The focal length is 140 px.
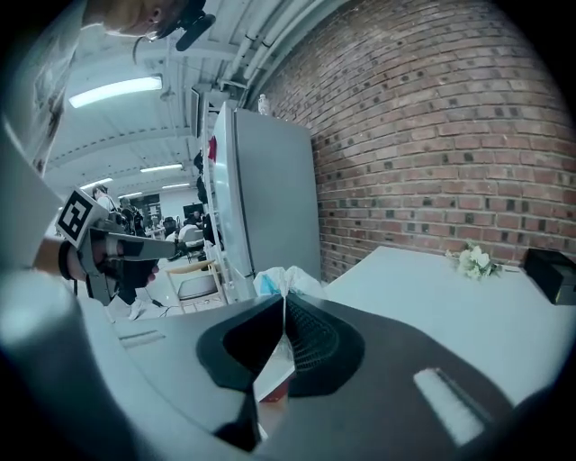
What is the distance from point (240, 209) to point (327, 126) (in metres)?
0.745

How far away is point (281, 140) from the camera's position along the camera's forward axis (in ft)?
2.175

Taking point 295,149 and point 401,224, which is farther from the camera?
point 295,149

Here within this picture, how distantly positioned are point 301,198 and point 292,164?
0.201 metres

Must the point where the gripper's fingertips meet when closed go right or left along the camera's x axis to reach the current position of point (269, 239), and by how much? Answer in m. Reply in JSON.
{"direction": "left", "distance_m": 0.080}

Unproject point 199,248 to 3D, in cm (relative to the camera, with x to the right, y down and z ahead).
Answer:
(-201.4, 48.1, 280.7)

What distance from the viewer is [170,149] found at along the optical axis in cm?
256.6

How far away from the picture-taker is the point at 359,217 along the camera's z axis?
707 mm

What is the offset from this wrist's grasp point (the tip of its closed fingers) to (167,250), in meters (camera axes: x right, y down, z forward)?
(-0.177, -0.018, 0.063)

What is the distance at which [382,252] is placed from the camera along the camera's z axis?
556 mm

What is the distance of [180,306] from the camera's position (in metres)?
0.797

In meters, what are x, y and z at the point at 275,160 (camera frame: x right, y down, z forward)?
(-0.055, -0.350, 0.660)

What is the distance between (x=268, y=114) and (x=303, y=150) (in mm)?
315

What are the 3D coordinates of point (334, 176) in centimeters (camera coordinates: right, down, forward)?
(29.6, -31.8, 78.7)

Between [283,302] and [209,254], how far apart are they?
83.82 inches

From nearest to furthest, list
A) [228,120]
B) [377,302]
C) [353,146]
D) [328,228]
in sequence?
1. [377,302]
2. [228,120]
3. [353,146]
4. [328,228]

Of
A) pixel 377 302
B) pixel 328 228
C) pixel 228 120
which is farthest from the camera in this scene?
pixel 328 228

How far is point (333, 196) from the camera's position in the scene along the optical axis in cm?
82.6

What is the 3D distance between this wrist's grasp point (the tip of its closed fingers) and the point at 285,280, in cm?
1.3

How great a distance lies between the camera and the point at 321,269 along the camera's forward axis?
1033mm

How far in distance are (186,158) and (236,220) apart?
174.05 inches

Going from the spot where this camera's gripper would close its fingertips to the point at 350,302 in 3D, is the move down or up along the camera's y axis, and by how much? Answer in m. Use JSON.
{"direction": "down", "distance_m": 0.139}

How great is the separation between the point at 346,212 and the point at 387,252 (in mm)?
331

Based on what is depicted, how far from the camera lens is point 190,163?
11.209ft

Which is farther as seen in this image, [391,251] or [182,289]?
[182,289]

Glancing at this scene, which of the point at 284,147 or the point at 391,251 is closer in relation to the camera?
the point at 391,251

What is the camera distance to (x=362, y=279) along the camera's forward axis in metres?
0.392
